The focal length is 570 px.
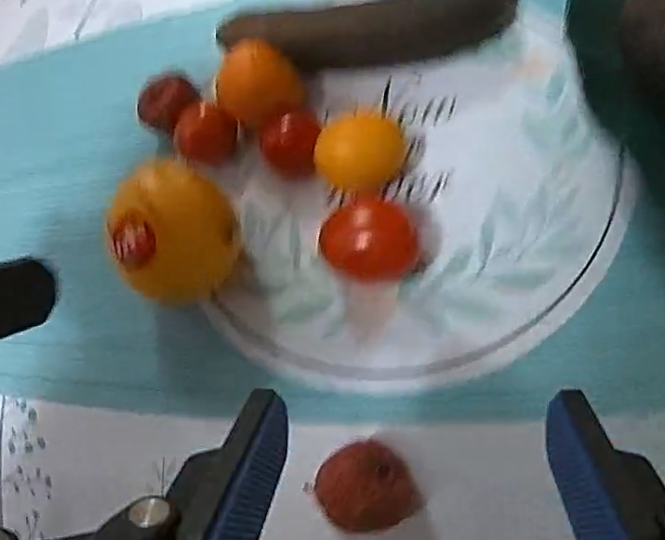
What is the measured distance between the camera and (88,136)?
0.961 feet

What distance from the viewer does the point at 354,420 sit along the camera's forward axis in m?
0.197

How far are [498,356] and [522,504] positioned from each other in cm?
5.3

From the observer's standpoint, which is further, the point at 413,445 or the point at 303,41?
the point at 303,41

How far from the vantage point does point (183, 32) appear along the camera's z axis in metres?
0.303

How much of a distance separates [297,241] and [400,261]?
0.168 feet

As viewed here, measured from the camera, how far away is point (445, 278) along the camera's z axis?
206 mm

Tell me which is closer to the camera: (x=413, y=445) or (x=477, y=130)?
(x=413, y=445)

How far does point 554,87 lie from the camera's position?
22.3cm

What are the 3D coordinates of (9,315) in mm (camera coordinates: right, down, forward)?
(-82, 12, 127)

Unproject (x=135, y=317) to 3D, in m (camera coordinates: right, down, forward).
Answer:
(-0.087, 0.021, 0.239)

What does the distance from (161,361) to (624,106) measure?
212mm

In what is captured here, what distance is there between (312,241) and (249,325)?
4.2 cm

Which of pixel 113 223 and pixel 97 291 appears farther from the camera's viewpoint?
pixel 97 291

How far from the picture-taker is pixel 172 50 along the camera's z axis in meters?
0.300

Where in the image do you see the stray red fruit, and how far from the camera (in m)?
(368,488), 0.163 m

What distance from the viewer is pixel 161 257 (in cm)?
19.4

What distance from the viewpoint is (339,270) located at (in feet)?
0.665
